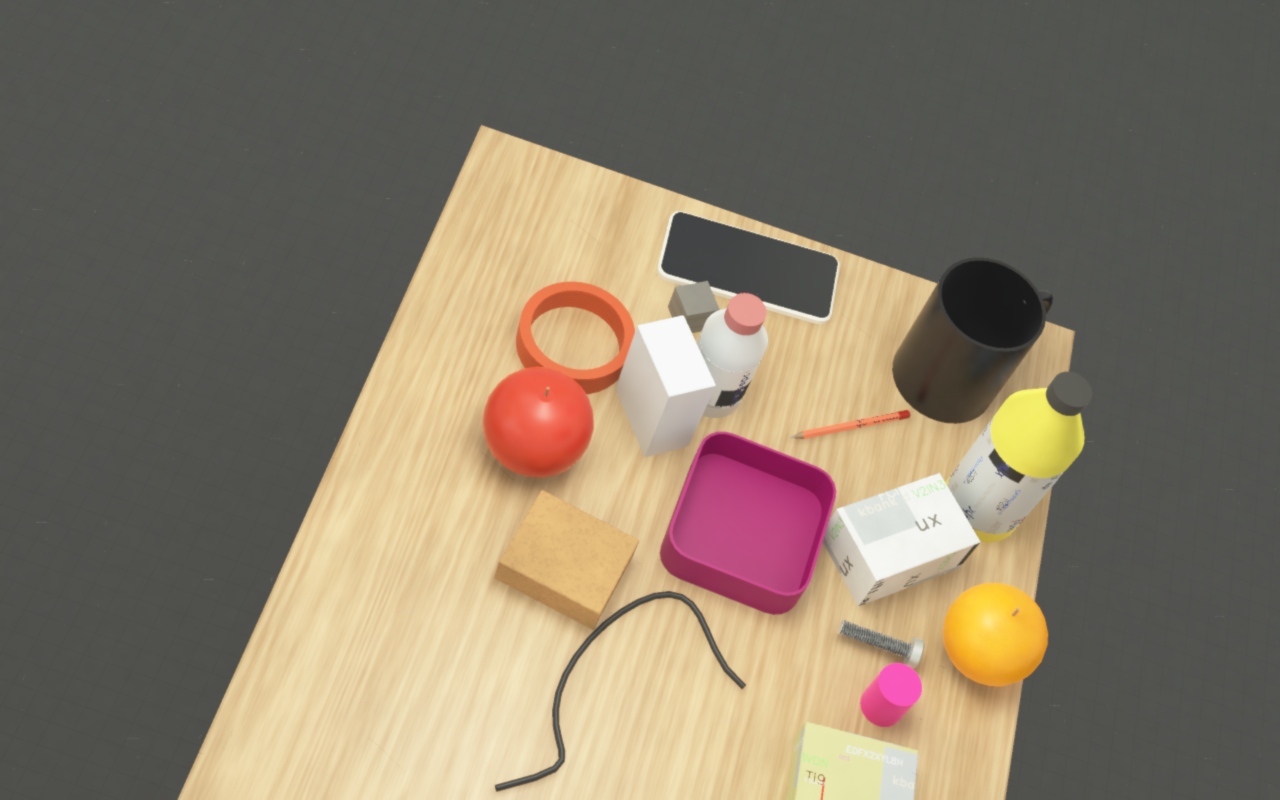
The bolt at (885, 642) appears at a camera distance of 1.23 m.
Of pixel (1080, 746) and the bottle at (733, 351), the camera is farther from pixel (1080, 746).
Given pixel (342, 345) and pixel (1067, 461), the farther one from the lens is pixel (342, 345).
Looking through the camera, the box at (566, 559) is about 1.20 m away.
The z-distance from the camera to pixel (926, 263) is 2.63 m.
